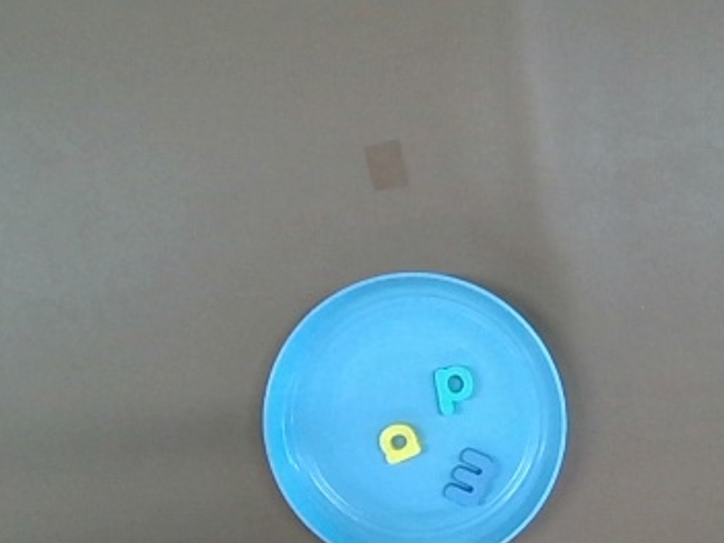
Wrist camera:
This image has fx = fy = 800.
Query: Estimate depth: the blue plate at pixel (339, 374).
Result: 538 mm, roughly.
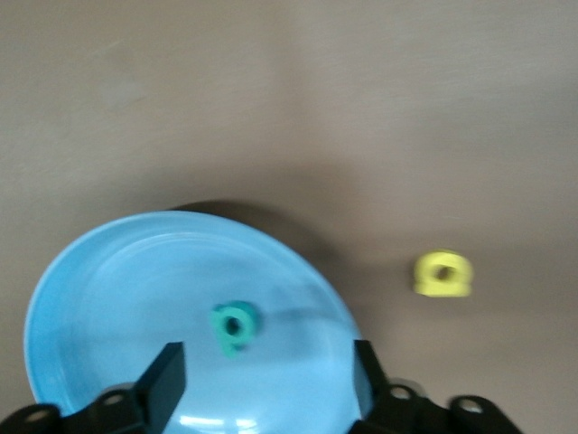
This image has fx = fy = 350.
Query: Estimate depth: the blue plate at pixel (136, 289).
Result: 206 mm, roughly.
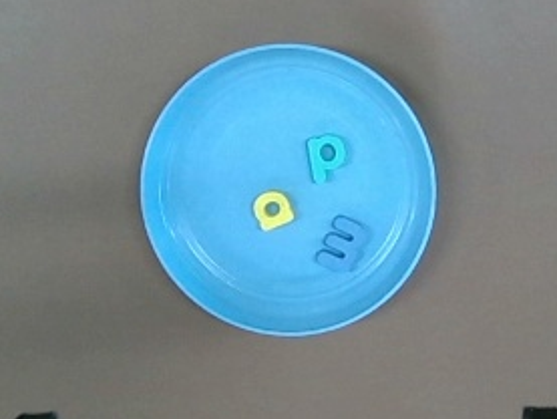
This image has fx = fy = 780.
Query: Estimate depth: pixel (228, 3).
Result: 523 mm, roughly.
